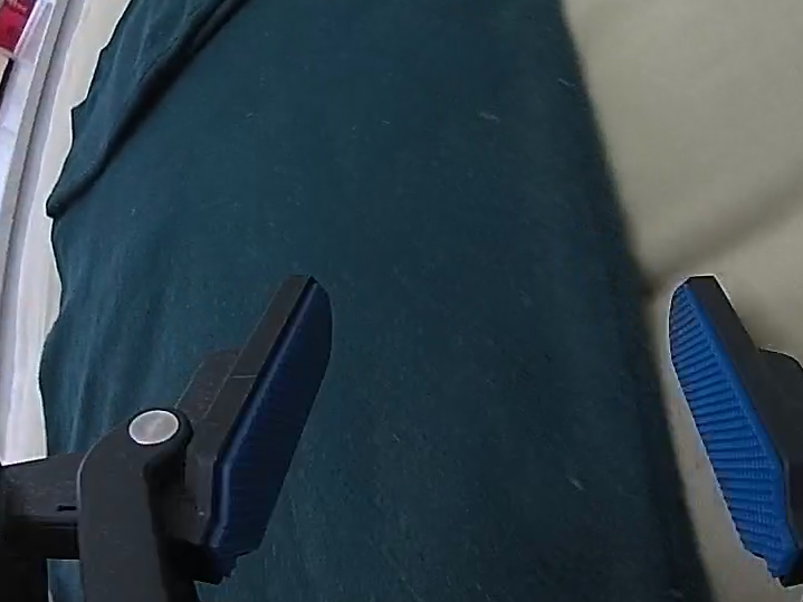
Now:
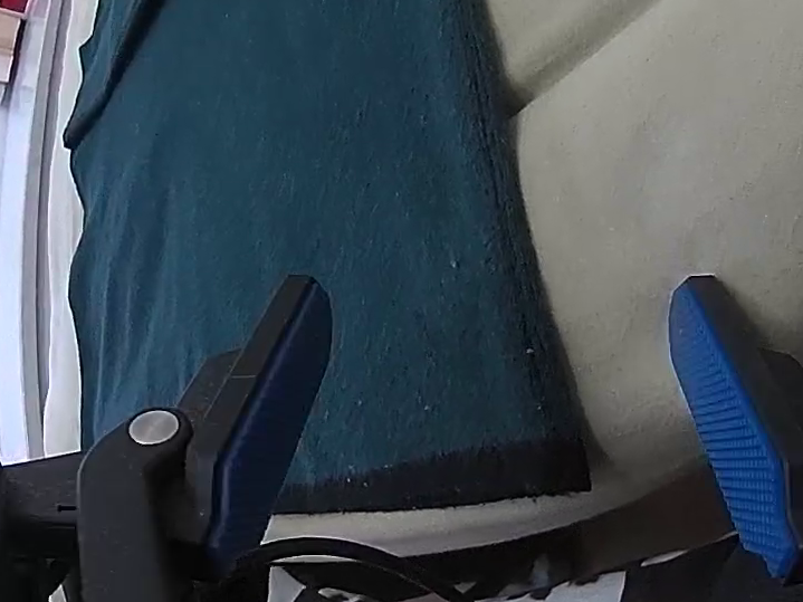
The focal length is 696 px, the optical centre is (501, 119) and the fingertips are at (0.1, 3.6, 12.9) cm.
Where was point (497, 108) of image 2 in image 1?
[632, 297]
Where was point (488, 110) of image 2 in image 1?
[621, 298]
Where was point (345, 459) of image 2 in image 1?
out of view
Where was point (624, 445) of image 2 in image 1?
out of view
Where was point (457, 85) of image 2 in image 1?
[583, 272]
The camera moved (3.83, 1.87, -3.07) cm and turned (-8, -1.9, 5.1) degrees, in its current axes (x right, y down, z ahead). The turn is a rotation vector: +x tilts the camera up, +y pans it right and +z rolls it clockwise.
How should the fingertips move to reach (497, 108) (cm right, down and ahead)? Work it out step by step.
Match in image 1: (632, 297)
Lens distortion: small
With the camera's turn undone = (632, 297) rotated by (8, 1.9, -5.1) degrees = (663, 184)
Parallax in x = 663 - 497 = 166 px
Pixels from centre = 663 - 501 = 162 px
Depth = (focal length * move right - pixels from centre * move ahead) / parallax = (696 * 3.83 - 162 * (-3.07)) / 166 = (2665.68 - (-497.34)) / 166 = 3163.02 / 166 = 19.1 cm
Right of the camera = (x - centre x) * depth / focal length = (497 - 501) * 19.1 / 696 = -0.1 cm
Down from the camera = (y - centre y) * depth / focal length = (108 - 119) * 19.1 / 696 = -0.3 cm
Offset = (right, down, depth) - fingertips = (-0.1, -0.3, 19.1) - (0.1, 3.6, 12.9) = (-0.2, -3.9, 6.2) cm
Would closing now pinch that exact spot? no
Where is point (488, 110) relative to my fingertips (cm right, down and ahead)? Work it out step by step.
Match in image 1: (621, 298)
Lens distortion: small
With the camera's turn undone = (621, 298) rotated by (8, 1.9, -5.1) degrees = (653, 186)
Parallax in x = 653 - 488 = 165 px
Pixels from centre = 653 - 501 = 152 px
Depth = (focal length * move right - pixels from centre * move ahead) / parallax = (696 * 3.83 - 152 * (-3.07)) / 165 = (2665.68 - (-466.64)) / 165 = 3132.32 / 165 = 19.0 cm
Right of the camera = (x - centre x) * depth / focal length = (488 - 501) * 19.0 / 696 = -0.4 cm
Down from the camera = (y - centre y) * depth / focal length = (110 - 119) * 19.0 / 696 = -0.2 cm
Offset = (right, down, depth) - fingertips = (-0.4, -0.2, 19.0) - (0.1, 3.6, 12.9) = (-0.5, -3.8, 6.1) cm
Would closing now pinch that exact spot? no
